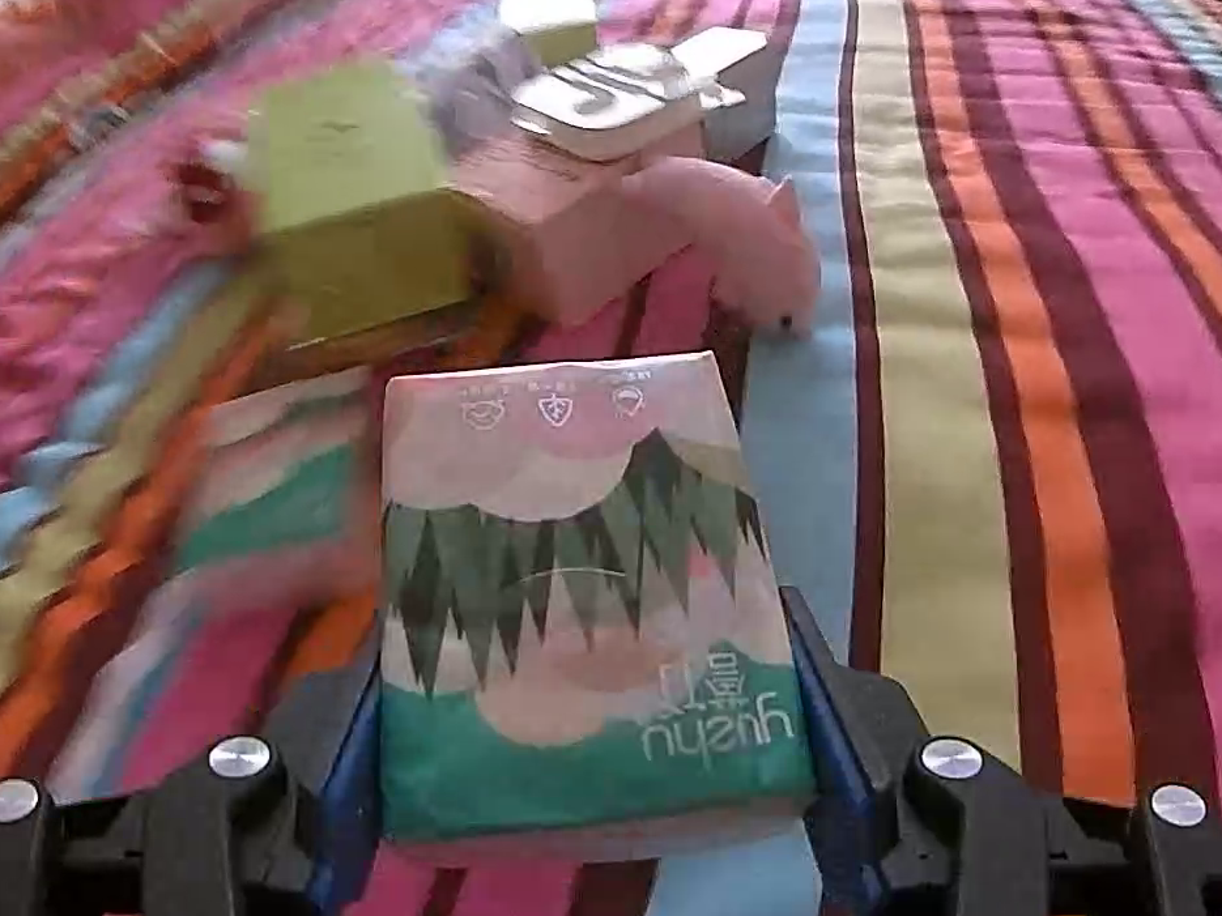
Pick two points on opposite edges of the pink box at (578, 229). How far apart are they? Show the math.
Physical size: about 5.3 cm
Endpoints: (576, 159), (581, 321)
Size in the image = sqrt((581 - 576)^2 + (321 - 159)^2) = 162 px
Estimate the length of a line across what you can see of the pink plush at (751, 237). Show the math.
Physical size: about 5.9 cm
Endpoints: (679, 157), (813, 306)
Size in the image = sqrt((813 - 679)^2 + (306 - 157)^2) = 200 px
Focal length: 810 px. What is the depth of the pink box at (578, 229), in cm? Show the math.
Depth = focal length * physical size / size in the image = 810 * 5.3 / 162 = 26.5 cm
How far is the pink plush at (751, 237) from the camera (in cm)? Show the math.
Depth = focal length * physical size / size in the image = 810 * 5.9 / 200 = 23.9 cm
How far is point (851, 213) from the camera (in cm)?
28.4
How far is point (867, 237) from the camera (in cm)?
26.9
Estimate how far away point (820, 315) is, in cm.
24.0
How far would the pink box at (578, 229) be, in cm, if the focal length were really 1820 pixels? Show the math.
Depth = focal length * physical size / size in the image = 1820 * 5.3 / 162 = 59.5 cm
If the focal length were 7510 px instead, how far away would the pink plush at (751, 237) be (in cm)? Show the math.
Depth = focal length * physical size / size in the image = 7510 * 5.9 / 200 = 221.5 cm
